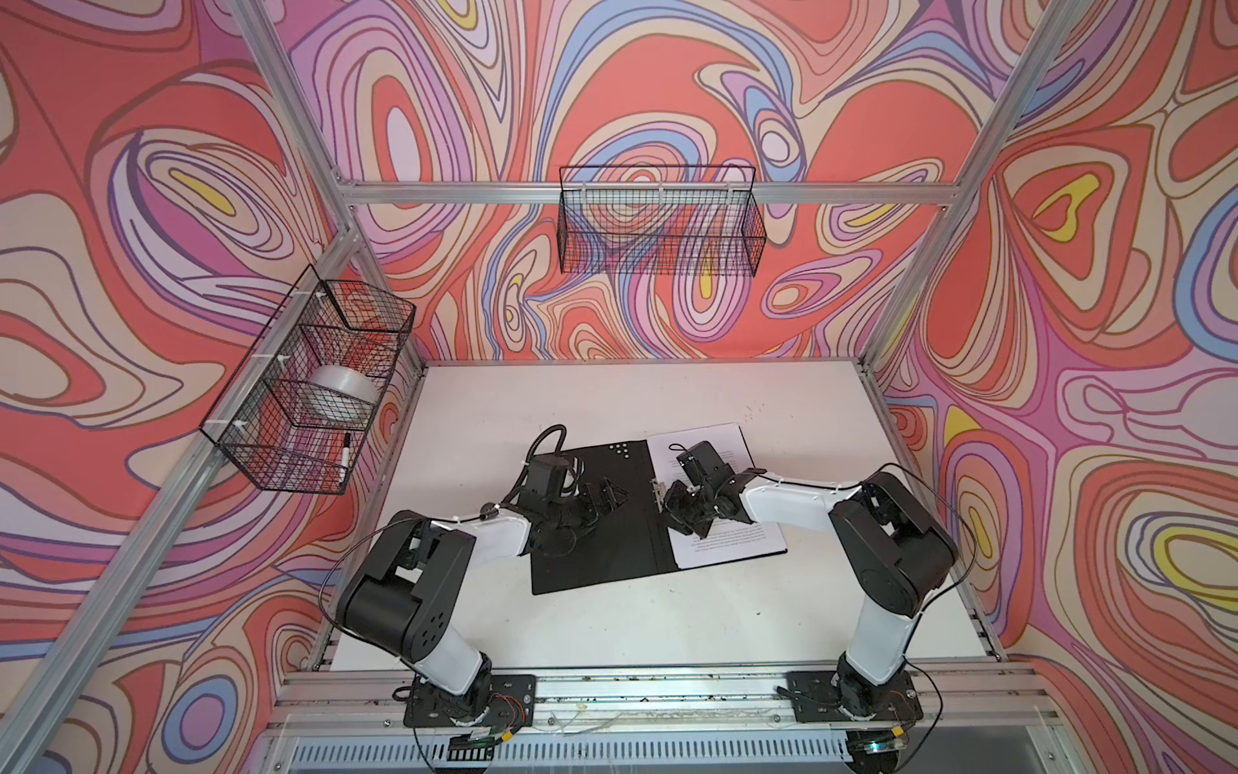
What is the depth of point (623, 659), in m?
0.797
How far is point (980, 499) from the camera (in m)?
0.895
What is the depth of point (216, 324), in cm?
65.2
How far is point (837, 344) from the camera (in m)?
1.269
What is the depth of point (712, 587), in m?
0.873
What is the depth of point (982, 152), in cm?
86.0
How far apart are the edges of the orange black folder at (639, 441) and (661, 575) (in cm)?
29.9
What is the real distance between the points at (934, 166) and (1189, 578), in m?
0.757
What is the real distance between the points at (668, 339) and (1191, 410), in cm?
89.6
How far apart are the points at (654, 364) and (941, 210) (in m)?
0.699
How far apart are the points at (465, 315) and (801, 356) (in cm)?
88.6
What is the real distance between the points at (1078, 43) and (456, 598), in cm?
116.1
